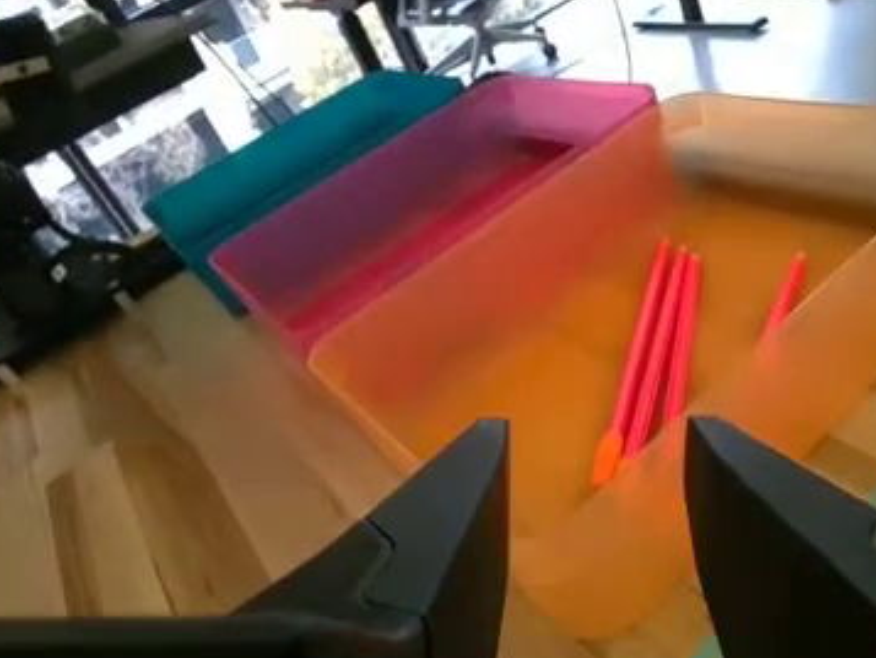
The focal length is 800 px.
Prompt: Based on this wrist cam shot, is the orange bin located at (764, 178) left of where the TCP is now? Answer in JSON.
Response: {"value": false}

